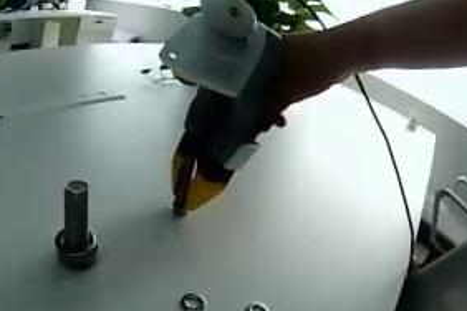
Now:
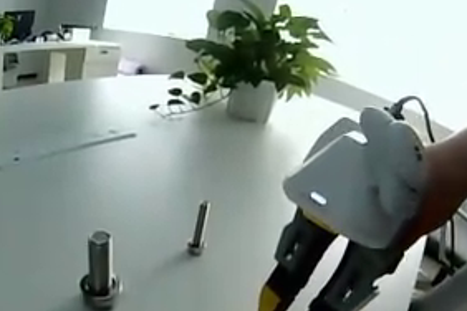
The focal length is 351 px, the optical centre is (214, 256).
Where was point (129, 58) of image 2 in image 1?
[124, 29]
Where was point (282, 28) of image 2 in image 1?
[281, 0]
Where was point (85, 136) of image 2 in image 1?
[73, 96]
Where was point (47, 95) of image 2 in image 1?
[37, 57]
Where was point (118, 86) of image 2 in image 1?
[110, 51]
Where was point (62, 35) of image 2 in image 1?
[57, 4]
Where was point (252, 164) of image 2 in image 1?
hidden
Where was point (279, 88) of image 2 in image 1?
hidden
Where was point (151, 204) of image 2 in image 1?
[137, 163]
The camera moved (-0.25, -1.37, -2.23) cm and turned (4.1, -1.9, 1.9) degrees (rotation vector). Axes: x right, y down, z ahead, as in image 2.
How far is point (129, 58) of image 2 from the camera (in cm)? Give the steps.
Match in image 1: (124, 29)
Lens distortion: too large to triangulate
Depth ≈ 335.3 cm
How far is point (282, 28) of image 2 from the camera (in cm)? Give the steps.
Match in image 1: (281, 0)
Lens distortion: too large to triangulate
Depth ≈ 79.6 cm
